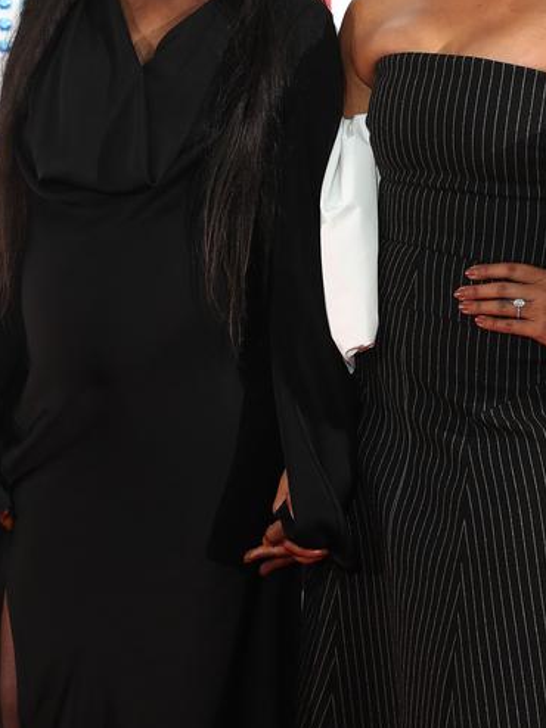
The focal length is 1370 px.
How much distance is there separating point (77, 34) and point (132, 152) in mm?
212

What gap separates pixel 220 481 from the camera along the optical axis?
1769 millimetres

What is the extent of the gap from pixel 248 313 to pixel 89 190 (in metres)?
0.25

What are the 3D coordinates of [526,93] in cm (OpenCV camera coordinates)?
(30, -32, 160)

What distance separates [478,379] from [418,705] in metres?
0.42

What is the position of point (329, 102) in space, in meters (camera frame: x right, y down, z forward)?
(0.07, -0.34, 1.75)

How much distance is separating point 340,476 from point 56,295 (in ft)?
1.40

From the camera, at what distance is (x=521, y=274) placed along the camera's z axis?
1.65 metres

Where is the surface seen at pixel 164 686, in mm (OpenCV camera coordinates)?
(-139, 415, 1816)

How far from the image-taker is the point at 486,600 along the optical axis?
168cm

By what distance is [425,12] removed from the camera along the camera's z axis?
1.75 metres

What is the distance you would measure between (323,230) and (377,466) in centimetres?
32

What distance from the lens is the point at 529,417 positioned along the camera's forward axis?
1.69 m

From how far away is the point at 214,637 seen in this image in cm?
183

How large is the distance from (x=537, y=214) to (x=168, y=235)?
0.45 m

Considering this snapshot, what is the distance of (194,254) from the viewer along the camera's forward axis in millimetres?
1698

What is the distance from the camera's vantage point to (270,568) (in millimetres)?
1833

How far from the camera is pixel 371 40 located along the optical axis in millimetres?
1810
